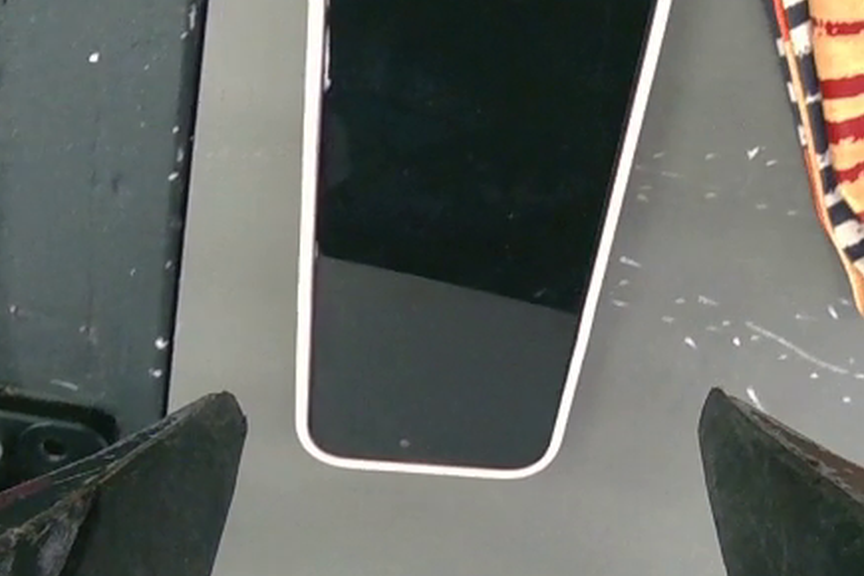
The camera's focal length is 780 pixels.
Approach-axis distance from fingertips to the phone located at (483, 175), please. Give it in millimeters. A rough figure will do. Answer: 63 mm
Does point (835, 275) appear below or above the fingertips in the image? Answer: above
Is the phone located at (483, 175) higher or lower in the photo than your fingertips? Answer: higher
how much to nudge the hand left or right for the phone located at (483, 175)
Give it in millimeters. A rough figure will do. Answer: 2 mm to the right
